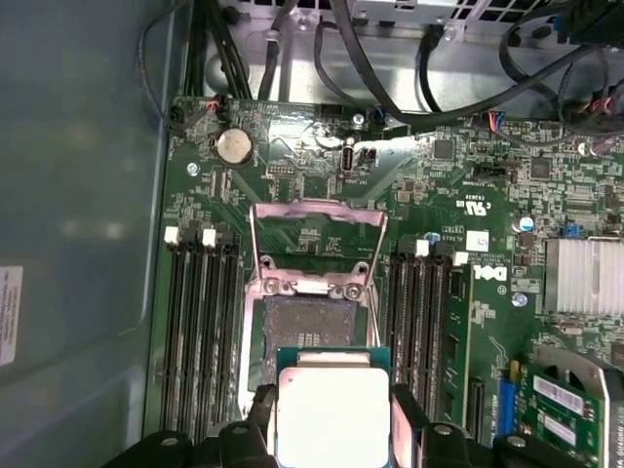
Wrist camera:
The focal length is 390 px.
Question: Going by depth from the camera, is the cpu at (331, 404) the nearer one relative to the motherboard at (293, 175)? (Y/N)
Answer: Y

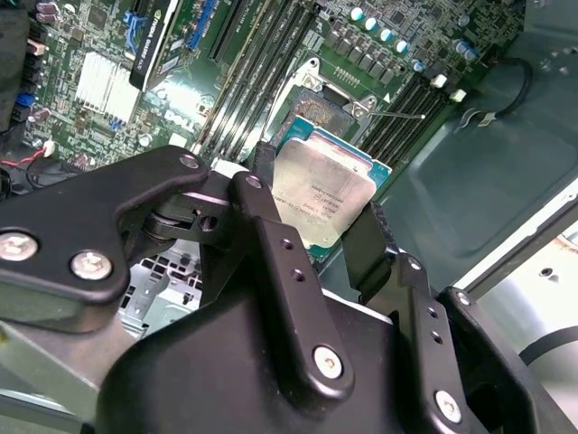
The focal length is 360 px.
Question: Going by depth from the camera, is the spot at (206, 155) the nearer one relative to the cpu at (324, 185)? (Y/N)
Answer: N

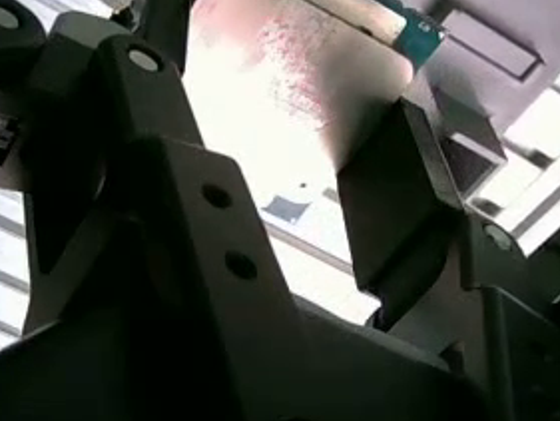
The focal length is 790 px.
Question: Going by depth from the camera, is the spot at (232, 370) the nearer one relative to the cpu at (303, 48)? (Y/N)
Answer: Y

